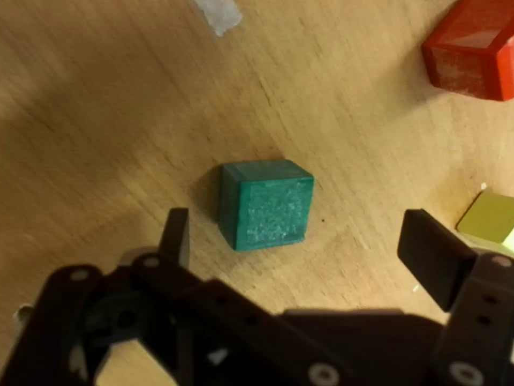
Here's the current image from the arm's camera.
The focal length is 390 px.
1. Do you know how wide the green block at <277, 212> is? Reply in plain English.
Maybe 4.1 centimeters.
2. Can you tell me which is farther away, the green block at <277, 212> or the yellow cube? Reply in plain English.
My answer is the yellow cube.
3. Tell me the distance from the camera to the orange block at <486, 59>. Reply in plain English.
Roughly 16.0 centimeters from the viewpoint.
